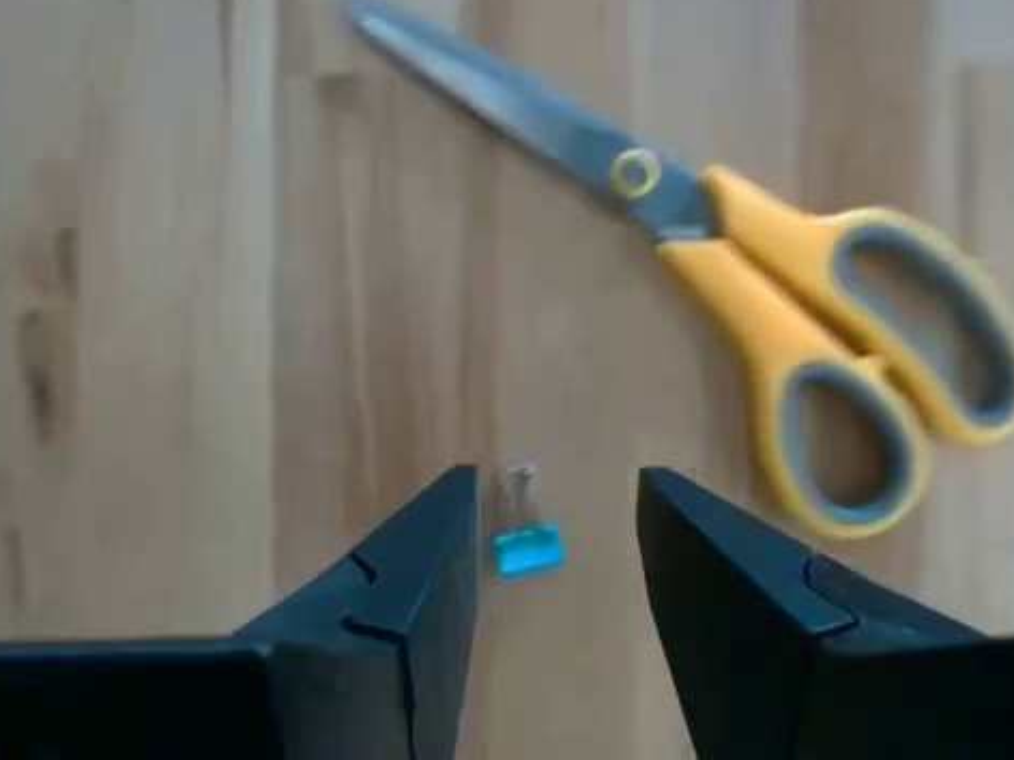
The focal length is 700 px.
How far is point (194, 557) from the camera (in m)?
0.16
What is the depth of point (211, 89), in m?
0.16
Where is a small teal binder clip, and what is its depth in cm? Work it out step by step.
Position in the image: (529, 546)
Endpoints: (513, 468), (534, 573)
Size in the image = sqrt((534 - 513)^2 + (573 - 468)^2) = 107 px
Actual size ≈ 2.5 cm
Depth = focal length * actual size / size in the image = 700 * 2.5 / 107 = 16.4 cm
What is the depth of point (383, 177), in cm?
16.6
